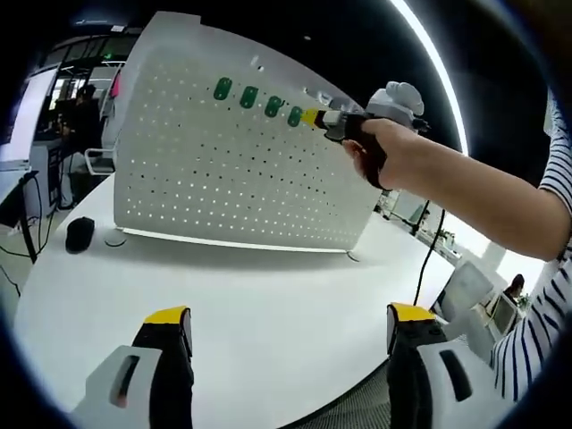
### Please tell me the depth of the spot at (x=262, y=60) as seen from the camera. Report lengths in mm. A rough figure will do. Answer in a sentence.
That's 2081 millimeters.

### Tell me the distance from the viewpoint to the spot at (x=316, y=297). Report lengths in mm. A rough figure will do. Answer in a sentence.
The spot at (x=316, y=297) sits about 369 millimeters away.

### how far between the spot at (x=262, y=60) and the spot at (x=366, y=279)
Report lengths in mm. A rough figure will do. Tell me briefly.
Around 3088 millimeters.

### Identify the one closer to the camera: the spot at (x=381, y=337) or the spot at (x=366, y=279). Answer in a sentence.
The spot at (x=381, y=337) is nearer the lens.

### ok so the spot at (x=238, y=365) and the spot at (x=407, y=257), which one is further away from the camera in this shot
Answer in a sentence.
The spot at (x=407, y=257) is further.

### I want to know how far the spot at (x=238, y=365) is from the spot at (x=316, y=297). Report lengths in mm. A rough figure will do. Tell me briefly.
Approximately 226 millimeters.

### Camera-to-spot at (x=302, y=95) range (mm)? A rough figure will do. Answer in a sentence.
I'd say 326 millimeters.

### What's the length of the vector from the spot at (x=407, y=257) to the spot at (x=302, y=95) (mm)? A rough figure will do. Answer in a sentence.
I get 972 millimeters.

